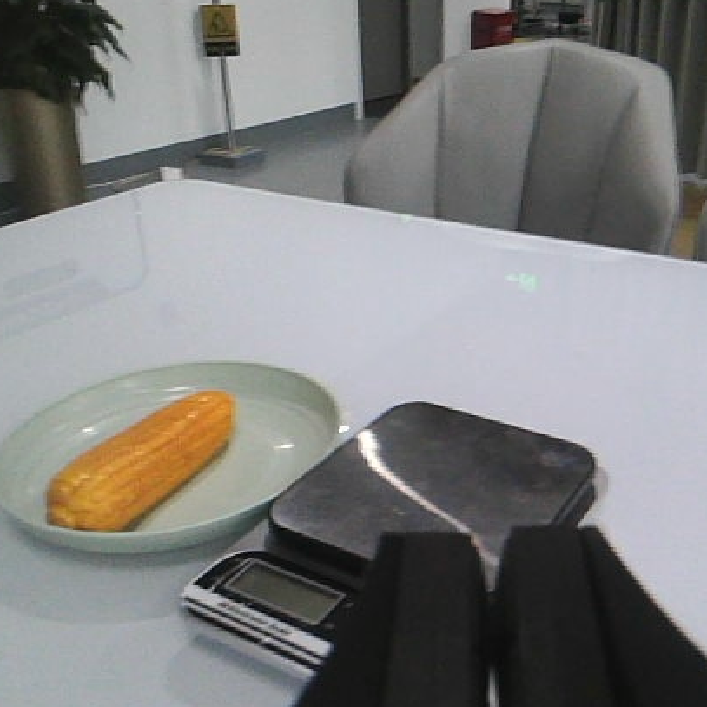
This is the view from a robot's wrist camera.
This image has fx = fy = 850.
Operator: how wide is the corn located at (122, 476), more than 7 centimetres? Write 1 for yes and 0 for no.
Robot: 0
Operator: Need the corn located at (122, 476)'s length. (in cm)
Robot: 12.4 centimetres
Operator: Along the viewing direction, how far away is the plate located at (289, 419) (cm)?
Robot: 56.7 centimetres
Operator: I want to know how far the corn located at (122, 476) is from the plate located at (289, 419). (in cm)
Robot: 13.0 centimetres
